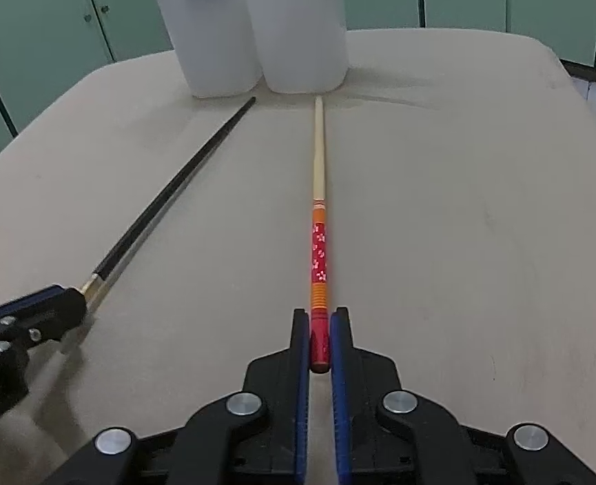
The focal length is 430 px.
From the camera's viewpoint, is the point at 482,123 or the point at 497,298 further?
the point at 482,123

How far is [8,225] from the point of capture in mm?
274

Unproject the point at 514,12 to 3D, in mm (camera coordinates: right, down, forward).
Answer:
(805, -850, 1257)

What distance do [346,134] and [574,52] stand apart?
150.6 cm

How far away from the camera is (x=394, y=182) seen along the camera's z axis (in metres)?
0.224

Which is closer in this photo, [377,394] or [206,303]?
[377,394]

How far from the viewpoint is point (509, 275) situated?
16.6 cm

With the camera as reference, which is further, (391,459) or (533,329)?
(533,329)

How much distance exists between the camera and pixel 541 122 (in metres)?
0.242

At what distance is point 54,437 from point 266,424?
5.19 inches

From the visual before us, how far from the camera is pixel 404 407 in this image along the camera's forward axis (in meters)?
0.074

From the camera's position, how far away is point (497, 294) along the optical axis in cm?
16.1

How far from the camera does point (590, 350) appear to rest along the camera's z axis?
0.132m

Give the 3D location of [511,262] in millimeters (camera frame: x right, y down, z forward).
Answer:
(94, 10, 171)

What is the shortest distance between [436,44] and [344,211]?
0.831 ft

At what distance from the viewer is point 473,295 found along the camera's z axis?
164 millimetres

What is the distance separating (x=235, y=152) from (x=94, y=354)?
0.524ft
